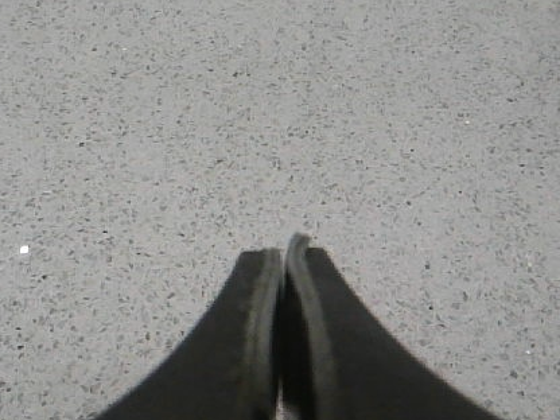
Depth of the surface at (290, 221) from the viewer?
30.7 cm
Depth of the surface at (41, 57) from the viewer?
34.9 cm
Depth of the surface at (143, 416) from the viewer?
7.0 cm
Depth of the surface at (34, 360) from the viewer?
26.7 cm
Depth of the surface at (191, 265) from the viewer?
29.2 cm
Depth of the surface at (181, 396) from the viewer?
7.5 cm
